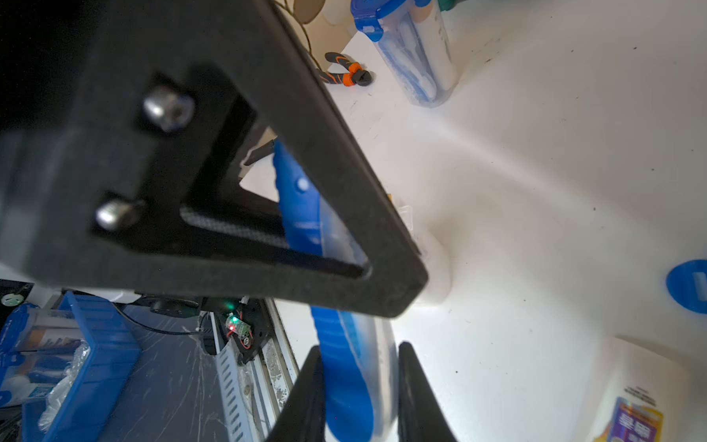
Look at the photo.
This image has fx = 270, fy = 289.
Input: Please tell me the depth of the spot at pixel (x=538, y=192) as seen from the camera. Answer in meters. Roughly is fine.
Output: 0.25 m
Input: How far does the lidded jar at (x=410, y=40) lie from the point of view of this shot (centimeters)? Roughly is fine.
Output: 28 cm
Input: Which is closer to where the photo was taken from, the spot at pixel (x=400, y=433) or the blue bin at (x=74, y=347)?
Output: The spot at pixel (x=400, y=433)
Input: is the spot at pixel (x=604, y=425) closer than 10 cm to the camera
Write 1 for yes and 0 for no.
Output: 0
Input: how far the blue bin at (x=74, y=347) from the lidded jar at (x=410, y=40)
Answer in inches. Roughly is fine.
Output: 34 in
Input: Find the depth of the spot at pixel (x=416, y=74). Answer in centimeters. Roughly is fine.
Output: 32 cm
